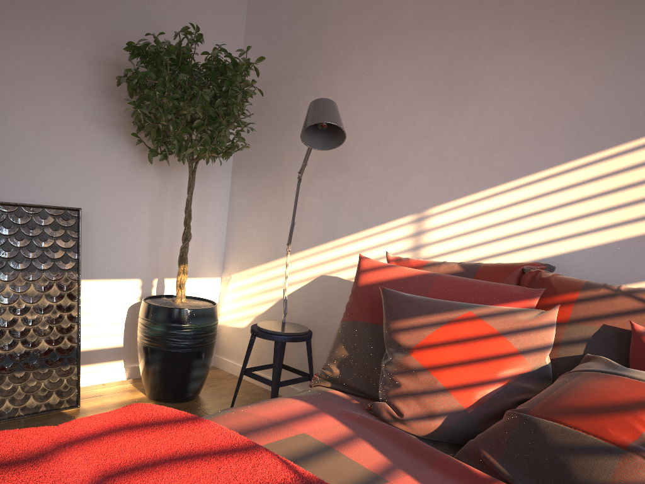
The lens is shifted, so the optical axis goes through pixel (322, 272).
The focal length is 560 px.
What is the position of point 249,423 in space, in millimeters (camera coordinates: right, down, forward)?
(-197, 406, 1500)

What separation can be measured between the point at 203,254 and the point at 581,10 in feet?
8.16

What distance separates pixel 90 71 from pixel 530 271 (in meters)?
2.41

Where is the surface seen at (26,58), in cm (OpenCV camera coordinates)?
(-144, -104, 271)

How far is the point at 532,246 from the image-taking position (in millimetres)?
2374

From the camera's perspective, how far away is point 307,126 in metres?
2.29

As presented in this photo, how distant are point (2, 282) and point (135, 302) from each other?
2.77 ft

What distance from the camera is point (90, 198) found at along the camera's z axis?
120 inches

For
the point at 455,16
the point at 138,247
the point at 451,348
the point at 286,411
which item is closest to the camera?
the point at 286,411

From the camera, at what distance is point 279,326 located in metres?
2.99

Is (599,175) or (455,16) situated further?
(455,16)

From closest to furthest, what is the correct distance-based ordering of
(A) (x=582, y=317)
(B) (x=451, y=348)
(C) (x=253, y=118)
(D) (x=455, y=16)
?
(B) (x=451, y=348) → (A) (x=582, y=317) → (D) (x=455, y=16) → (C) (x=253, y=118)

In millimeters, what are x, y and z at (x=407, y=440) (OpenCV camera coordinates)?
(231, 458, 1521)

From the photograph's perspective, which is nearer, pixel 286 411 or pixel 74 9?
pixel 286 411

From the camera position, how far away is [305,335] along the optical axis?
292 centimetres

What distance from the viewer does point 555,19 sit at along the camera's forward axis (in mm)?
2304

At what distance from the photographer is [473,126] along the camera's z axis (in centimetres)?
255

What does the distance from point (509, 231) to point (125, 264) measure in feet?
7.00

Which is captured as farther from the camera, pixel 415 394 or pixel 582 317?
pixel 582 317

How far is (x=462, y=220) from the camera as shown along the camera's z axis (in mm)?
2595

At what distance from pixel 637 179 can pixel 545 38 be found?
28.1 inches

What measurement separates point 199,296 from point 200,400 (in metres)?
0.78

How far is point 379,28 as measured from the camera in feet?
9.52
